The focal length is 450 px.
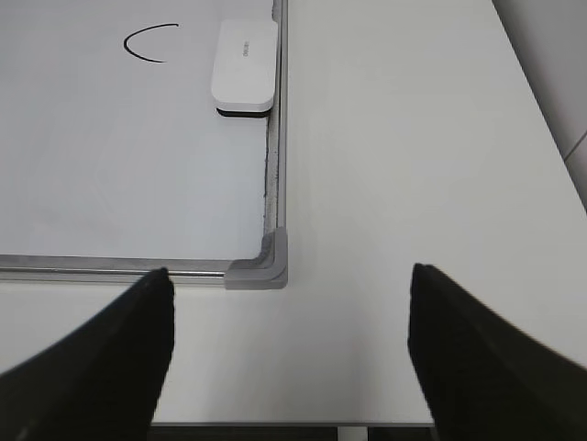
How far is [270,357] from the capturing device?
31.6 cm

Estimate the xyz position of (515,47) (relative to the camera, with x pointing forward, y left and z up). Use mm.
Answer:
(558, -271, 192)

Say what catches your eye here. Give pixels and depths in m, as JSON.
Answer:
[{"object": "eraser", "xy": [245, 63], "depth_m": 0.454}]

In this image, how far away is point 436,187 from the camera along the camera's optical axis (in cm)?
40.8

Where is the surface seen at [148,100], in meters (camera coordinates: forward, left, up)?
(0.450, 0.147, 0.102)

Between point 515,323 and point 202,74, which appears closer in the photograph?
point 515,323

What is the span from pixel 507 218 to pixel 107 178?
34.8 centimetres

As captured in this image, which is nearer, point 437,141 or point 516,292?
point 516,292

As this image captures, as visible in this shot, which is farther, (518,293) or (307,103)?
(307,103)

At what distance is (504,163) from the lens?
42.7 centimetres

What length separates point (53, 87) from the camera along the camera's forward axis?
1.486 ft

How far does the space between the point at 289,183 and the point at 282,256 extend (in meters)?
0.083

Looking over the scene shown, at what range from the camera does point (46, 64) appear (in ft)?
1.547

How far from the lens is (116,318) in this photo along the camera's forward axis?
0.090 meters

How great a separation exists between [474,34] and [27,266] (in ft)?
1.706

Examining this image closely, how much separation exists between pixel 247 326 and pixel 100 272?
0.382ft

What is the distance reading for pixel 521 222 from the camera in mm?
390

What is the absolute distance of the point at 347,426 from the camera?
0.295 m
